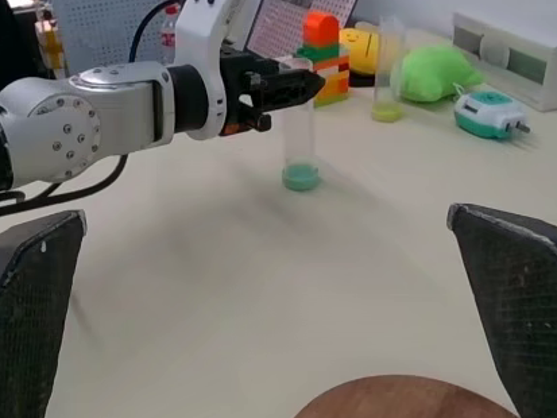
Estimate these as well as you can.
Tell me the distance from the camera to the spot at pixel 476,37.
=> 717 millimetres.
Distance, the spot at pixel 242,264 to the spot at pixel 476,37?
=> 495 millimetres.
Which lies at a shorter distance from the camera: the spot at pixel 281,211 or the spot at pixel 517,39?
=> The spot at pixel 281,211.
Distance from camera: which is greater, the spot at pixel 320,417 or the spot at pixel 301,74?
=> The spot at pixel 301,74.
